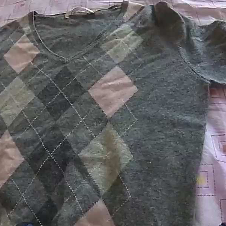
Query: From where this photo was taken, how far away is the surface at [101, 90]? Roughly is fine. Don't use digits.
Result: sixteen inches
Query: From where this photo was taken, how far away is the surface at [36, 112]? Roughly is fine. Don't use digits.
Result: sixteen inches
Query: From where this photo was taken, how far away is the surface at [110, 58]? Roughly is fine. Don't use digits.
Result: seventeen inches
